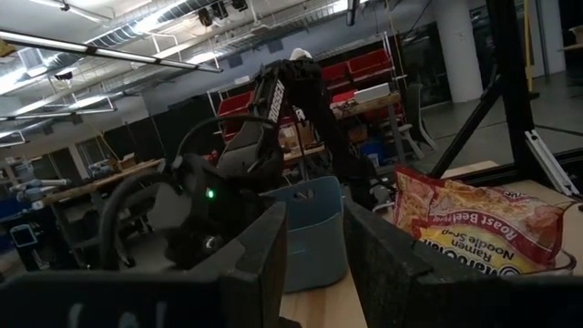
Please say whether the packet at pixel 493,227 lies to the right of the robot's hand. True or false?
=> True.
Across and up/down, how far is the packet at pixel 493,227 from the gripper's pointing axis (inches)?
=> Right 7.7 inches, down 4.2 inches.
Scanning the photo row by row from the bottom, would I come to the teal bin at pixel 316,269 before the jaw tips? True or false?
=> True.
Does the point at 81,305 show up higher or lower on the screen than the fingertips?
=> Lower.
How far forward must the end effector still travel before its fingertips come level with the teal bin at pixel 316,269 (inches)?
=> 11.9 inches.
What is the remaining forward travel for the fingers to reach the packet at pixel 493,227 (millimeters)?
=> 166 millimeters.
